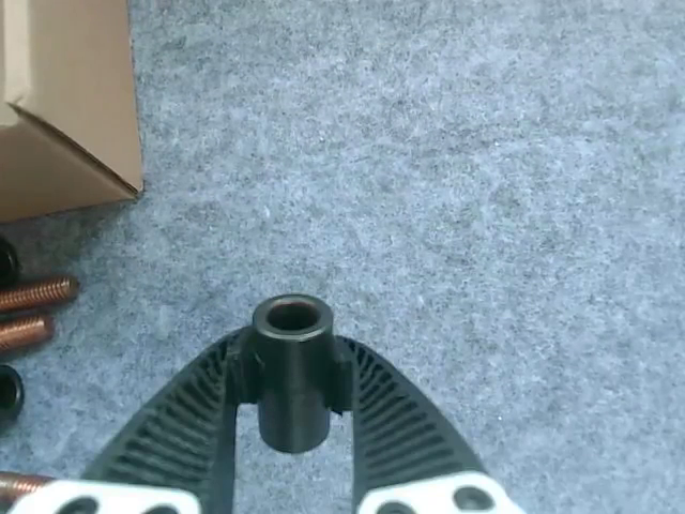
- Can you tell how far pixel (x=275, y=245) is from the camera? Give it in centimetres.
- Approximately 18.0 centimetres.
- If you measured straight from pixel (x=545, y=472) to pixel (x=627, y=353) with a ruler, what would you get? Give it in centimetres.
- Around 4.9 centimetres.
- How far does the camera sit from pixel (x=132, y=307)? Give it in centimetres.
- I'd estimate 18.0 centimetres.
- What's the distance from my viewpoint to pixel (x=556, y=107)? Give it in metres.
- Estimated at 0.185 metres.
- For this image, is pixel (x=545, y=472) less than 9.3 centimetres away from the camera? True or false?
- false
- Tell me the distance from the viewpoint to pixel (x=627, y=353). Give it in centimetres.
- Maybe 16.4 centimetres.
